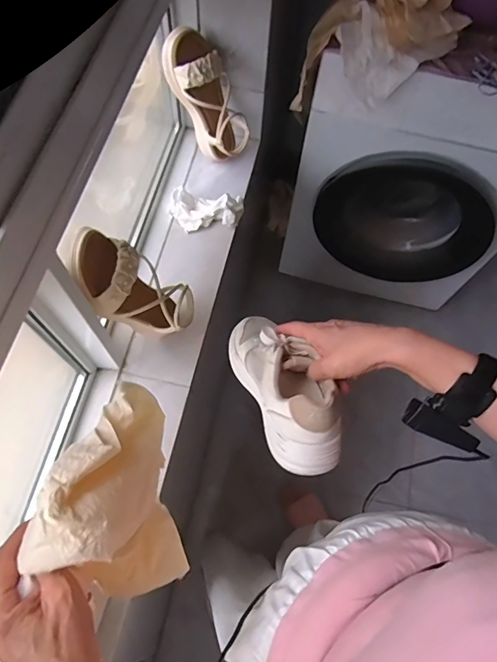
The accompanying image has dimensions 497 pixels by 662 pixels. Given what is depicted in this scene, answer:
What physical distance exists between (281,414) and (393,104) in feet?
2.46

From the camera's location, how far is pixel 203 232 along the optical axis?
2.853 feet

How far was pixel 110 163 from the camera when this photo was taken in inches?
33.08

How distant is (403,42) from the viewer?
77.5 cm

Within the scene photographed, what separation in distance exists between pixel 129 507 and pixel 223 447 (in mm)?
1101

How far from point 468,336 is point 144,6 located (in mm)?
1396

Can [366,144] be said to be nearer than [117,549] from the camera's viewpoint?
No

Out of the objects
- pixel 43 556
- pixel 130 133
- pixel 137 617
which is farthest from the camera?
pixel 137 617

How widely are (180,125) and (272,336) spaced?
25.64 inches

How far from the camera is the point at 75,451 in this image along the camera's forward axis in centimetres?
34.8

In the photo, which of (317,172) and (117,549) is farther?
(317,172)

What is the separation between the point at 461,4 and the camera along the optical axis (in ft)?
2.74

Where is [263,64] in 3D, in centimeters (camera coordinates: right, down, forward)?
(2.9, -50.4, 80.7)

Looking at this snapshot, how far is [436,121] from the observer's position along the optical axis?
890 millimetres

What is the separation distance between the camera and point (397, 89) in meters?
0.86

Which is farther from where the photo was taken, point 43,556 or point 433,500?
point 433,500

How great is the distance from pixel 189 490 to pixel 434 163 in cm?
116.8

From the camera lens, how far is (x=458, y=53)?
2.720 ft

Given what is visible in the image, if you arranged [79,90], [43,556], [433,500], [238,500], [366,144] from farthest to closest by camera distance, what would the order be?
[238,500] > [433,500] > [366,144] > [79,90] > [43,556]

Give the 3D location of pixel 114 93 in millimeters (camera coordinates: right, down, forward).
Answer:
(-160, -285, 512)

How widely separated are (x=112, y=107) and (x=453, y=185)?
823 mm

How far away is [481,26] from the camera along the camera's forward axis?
33.21 inches

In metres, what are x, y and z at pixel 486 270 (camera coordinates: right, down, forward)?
(0.858, -0.218, 1.540)
